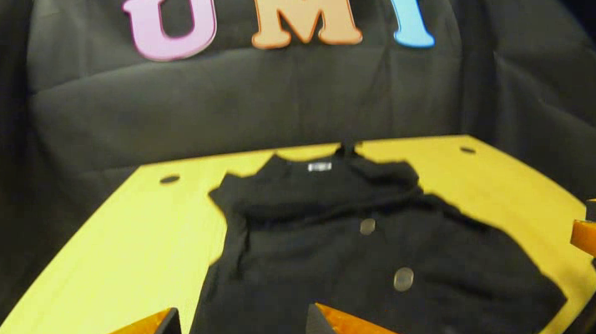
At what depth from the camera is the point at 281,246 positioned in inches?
12.56

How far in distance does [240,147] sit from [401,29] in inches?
27.48

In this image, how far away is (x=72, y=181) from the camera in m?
0.693

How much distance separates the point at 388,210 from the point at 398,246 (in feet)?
0.277

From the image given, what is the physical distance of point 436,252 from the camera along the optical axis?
10.84 inches

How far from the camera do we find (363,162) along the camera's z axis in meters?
0.479

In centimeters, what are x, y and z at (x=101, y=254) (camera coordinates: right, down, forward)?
(-29.0, 14.9, 29.5)

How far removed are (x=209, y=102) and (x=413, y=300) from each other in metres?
0.733

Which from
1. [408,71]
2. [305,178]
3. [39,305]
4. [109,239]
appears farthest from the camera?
[408,71]

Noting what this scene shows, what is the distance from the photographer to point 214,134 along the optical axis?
75.7cm

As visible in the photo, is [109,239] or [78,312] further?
[109,239]

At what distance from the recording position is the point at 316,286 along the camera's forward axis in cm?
25.4

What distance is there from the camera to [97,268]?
0.263 m

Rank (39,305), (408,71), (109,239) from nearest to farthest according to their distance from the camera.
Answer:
(39,305)
(109,239)
(408,71)

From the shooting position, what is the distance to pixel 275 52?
2.334ft

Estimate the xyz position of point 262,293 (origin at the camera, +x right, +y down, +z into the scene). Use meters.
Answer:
(-0.031, 0.150, 0.245)

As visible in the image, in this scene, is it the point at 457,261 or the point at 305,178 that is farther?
the point at 305,178

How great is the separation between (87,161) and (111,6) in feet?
2.136

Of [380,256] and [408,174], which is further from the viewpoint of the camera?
[408,174]

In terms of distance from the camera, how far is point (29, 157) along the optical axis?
0.553m

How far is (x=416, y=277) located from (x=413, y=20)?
0.870 meters

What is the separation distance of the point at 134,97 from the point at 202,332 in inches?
30.60

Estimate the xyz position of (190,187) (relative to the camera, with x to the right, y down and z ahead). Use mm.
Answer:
(-232, 50, 538)
